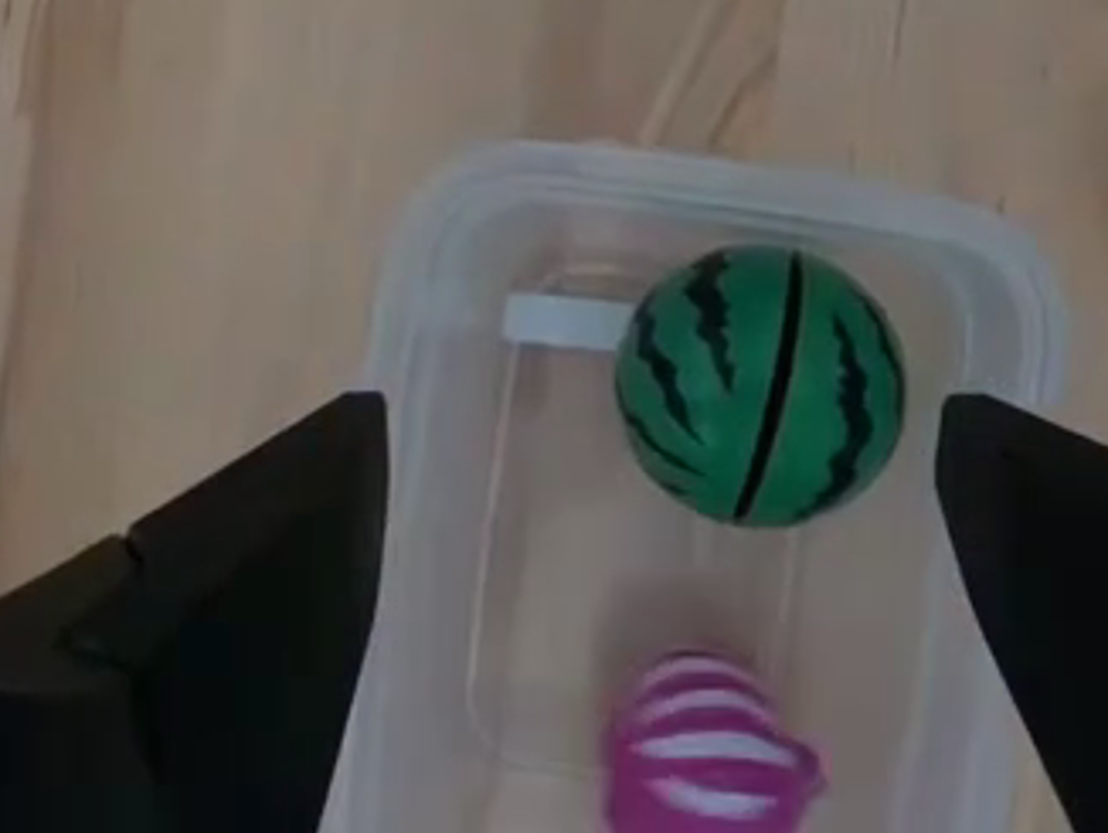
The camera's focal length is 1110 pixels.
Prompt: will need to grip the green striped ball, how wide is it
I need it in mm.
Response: 58 millimetres

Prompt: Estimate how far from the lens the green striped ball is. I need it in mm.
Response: 216 millimetres

